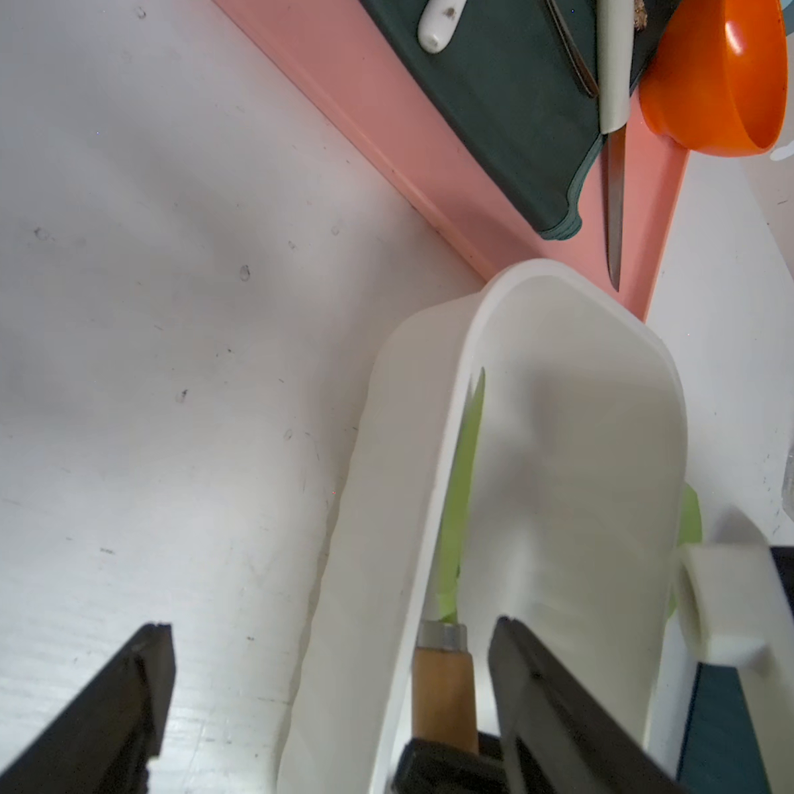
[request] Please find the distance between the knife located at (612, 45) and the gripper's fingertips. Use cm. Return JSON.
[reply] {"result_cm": 33.8}
